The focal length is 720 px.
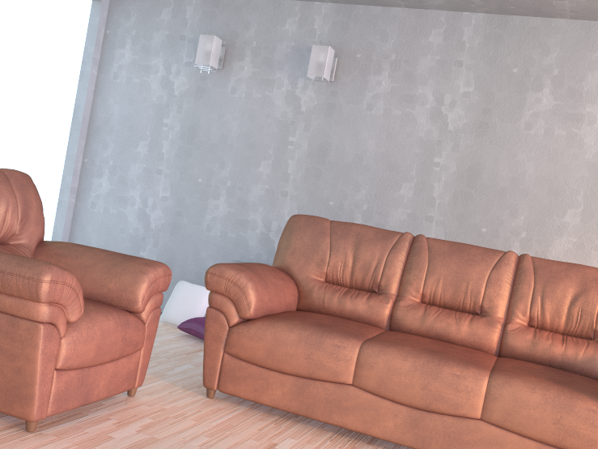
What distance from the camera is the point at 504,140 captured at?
4736mm

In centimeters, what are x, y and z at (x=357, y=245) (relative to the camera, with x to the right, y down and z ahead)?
(32, 11, 399)

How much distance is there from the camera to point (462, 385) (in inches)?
120

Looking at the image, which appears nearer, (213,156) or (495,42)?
(495,42)

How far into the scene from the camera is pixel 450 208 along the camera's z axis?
483cm

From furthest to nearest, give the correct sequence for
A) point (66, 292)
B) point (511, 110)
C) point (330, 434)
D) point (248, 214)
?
point (248, 214) → point (511, 110) → point (330, 434) → point (66, 292)

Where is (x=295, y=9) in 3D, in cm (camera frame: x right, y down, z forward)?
(-3, -156, 524)

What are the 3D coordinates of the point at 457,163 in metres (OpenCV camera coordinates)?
(1.05, -0.40, 4.82)

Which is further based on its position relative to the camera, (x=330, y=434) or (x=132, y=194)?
(x=132, y=194)

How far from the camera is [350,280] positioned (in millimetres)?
3972

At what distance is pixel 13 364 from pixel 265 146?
3049 millimetres

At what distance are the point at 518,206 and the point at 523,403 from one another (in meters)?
1.99

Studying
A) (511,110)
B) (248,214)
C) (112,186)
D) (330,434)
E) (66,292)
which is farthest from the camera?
(112,186)

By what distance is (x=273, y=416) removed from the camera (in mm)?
3367

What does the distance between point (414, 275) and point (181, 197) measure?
227cm

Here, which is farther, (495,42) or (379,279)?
(495,42)

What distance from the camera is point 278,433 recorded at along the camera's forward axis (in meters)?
3.12

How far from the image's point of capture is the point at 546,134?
466 cm

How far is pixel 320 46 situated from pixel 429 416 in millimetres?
2812

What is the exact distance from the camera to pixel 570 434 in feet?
9.50

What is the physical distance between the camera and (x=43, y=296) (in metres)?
2.44

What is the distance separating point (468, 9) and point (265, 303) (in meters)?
2.55

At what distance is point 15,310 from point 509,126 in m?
3.39
